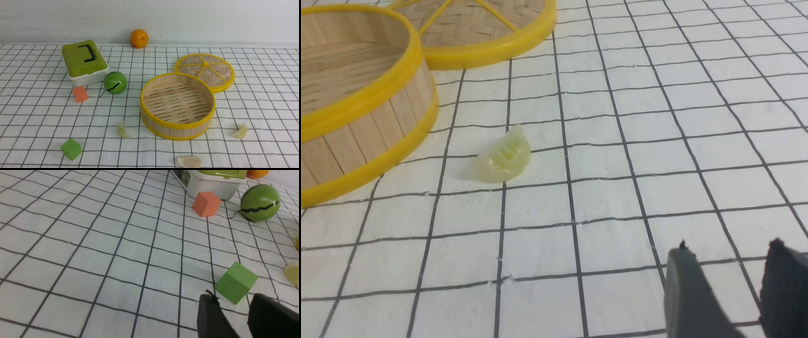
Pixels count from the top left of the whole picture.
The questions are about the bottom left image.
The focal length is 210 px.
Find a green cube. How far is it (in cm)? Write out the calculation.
Position in the image: (235, 281)
Opposite edges: (225, 297), (246, 268)
Size in pixels = √((246 - 225)² + (297 - 268)²) = 36 px
Actual size ≈ 4.8 cm
Distance from the camera = focal length · actual size / size in pixels = 210 · 4.8 / 36 = 28.0 cm
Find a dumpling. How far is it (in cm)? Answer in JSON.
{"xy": [293, 272], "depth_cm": 34.4}
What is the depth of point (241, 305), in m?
0.28
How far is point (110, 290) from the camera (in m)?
0.25
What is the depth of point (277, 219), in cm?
50.9
